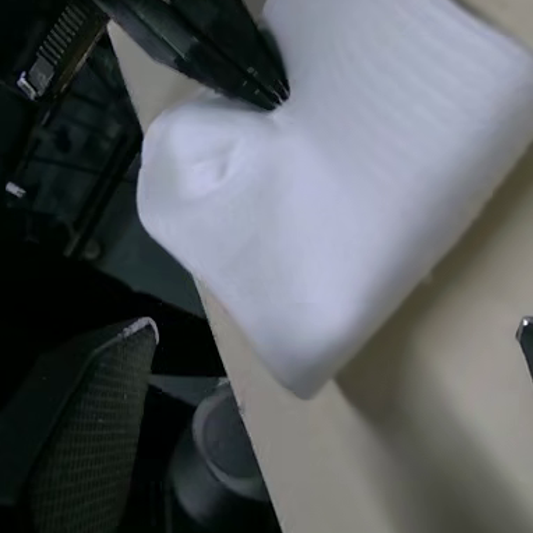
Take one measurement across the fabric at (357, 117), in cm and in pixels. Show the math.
Real span ~ 9.2 cm
Opposite edges: (214, 293), (453, 2)
Span in pixels = sqrt((453 - 214)**2 + (293 - 2)**2) = 377 px
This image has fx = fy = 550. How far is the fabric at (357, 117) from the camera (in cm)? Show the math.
Depth = focal length * real span / span in pixels = 550 * 9.2 / 377 = 13.4 cm
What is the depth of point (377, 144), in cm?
12.6
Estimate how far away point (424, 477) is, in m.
0.11
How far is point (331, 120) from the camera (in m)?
0.14
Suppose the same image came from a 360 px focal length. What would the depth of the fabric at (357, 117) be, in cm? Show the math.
Depth = focal length * real span / span in pixels = 360 * 9.2 / 377 = 8.8 cm
